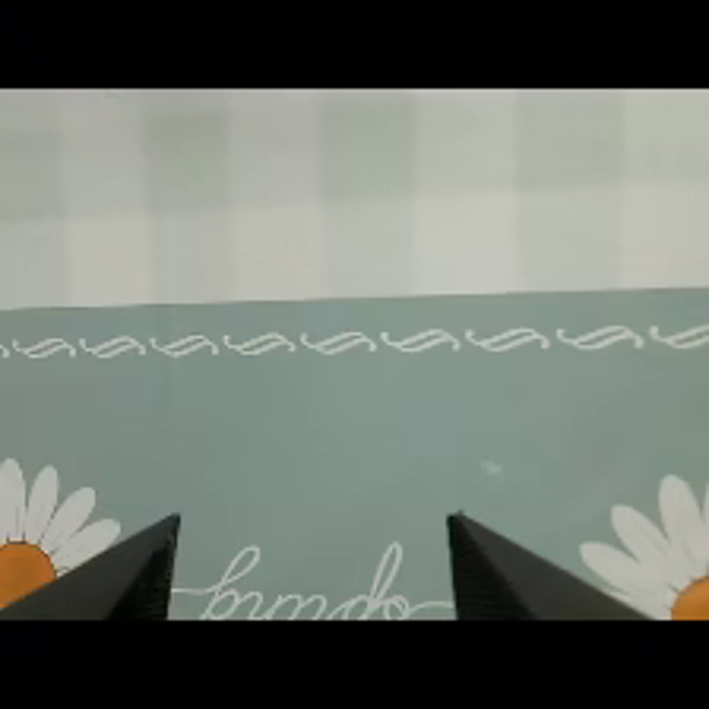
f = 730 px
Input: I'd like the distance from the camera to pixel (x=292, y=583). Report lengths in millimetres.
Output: Roughly 332 millimetres from the viewpoint.
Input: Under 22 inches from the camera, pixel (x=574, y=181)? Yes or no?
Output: yes
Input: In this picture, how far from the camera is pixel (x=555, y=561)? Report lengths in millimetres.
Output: Somewhere near 306 millimetres.
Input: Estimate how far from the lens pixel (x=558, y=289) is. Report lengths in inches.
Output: Maybe 11.6 inches.
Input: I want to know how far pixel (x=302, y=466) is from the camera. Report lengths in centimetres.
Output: Pixel (x=302, y=466) sits about 32.5 centimetres away.
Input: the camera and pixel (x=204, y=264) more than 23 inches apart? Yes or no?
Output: no
